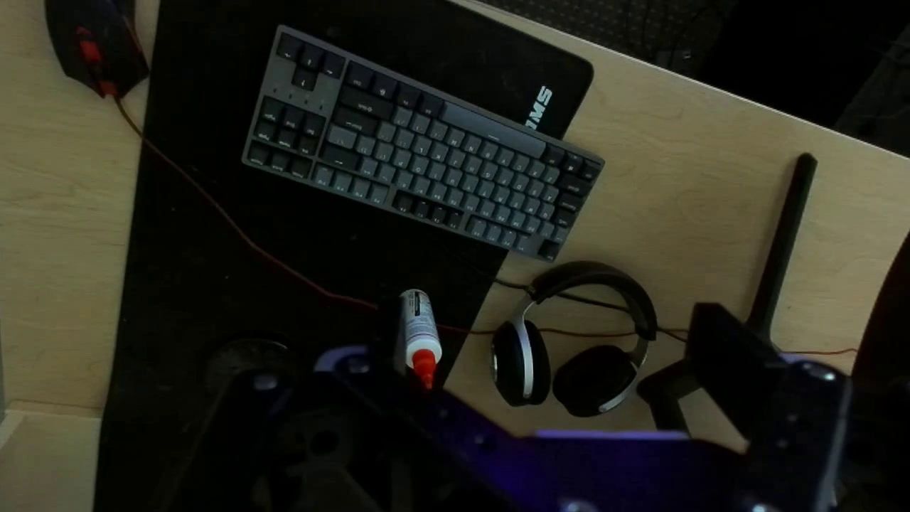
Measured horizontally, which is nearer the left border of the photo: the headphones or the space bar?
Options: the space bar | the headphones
the space bar

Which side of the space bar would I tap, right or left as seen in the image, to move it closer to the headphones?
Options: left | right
left

